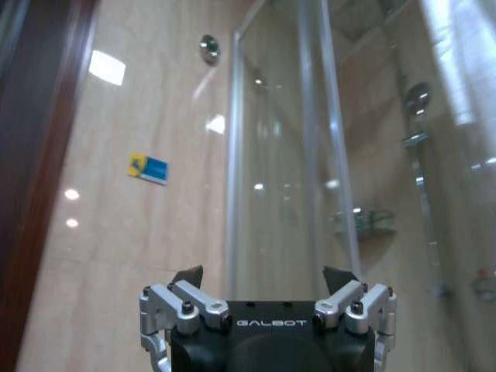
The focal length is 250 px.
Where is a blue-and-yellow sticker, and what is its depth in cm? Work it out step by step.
Location: (147, 168)
Edges: (130, 162), (166, 172)
Span in pixels = √((166 - 130)² + (172 - 162)²) = 37 px
Physical span ≈ 11.6 cm
Depth = focal length · physical span / span in pixels = 250 · 11.6 / 37 = 78.4 cm
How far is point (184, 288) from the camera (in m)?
0.146
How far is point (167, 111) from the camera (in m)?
0.921
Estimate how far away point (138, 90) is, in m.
0.872
